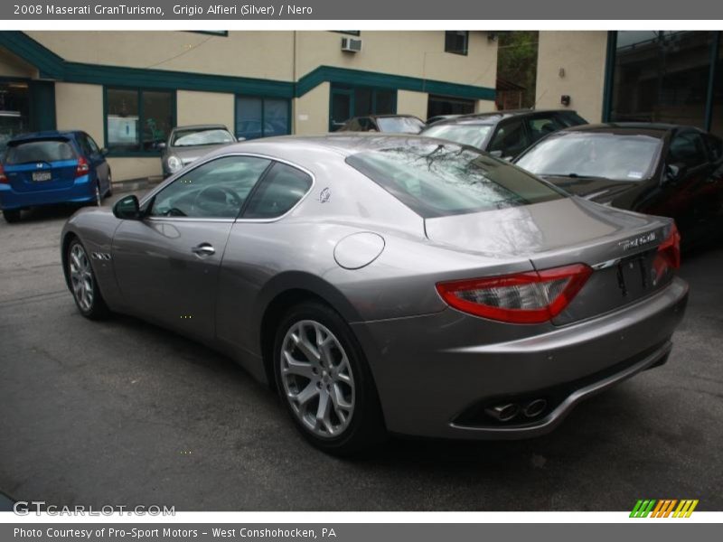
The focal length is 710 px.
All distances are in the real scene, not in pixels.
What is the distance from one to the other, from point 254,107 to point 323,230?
61.1 feet

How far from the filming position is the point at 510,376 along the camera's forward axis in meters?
2.79

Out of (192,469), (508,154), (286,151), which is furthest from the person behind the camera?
(508,154)

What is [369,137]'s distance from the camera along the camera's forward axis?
4336mm

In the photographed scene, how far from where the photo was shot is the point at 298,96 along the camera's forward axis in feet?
71.9

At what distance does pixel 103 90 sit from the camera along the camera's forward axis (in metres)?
18.2

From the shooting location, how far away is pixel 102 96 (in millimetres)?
18141

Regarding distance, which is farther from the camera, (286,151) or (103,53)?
(103,53)

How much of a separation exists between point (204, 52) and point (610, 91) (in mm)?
10974

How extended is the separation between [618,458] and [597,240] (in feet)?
3.41

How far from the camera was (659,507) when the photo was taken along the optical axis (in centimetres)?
294

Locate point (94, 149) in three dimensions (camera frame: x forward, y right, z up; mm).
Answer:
(14312, -5347, 2434)

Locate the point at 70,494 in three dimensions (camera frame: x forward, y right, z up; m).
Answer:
(3.14, -1.28, -0.98)

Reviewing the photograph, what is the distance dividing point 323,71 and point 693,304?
1831cm

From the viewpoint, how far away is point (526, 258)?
9.42 feet

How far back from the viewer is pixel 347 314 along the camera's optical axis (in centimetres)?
313

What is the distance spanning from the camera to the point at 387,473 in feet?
10.7

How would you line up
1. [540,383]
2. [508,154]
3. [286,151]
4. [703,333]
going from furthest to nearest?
[508,154] > [703,333] > [286,151] > [540,383]

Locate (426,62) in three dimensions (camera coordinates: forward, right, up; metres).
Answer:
(25.25, 2.28, 7.36)

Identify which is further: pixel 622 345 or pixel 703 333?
pixel 703 333

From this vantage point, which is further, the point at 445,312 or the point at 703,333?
the point at 703,333

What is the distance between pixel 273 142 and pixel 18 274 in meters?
4.90

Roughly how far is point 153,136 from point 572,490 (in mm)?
18225
